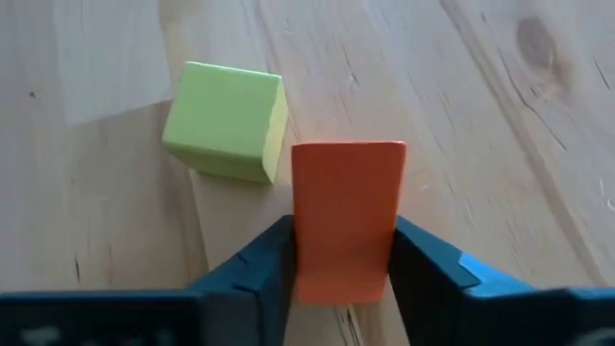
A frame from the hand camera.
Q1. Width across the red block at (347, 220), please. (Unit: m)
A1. approximately 0.030 m

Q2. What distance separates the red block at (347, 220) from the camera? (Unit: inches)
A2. approximately 3.5 in

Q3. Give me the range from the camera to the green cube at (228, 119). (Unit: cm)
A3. approximately 8.9 cm

